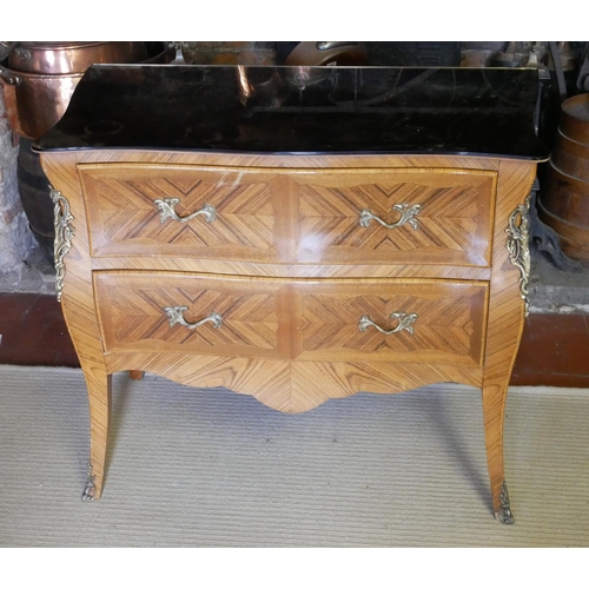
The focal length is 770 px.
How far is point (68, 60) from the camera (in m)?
2.090
